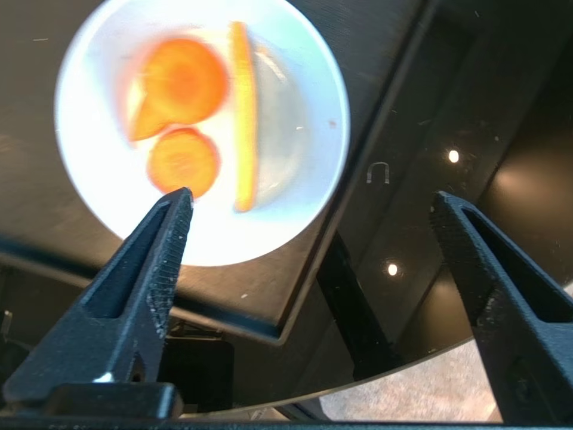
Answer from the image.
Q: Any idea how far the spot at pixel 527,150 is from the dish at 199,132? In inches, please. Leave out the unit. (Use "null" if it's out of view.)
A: 7.7
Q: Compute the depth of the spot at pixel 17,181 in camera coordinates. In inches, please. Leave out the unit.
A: 8.5
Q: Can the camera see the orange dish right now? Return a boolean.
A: False
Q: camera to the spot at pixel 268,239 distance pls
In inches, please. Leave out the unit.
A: 8.5
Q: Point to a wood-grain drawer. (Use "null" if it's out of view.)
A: null
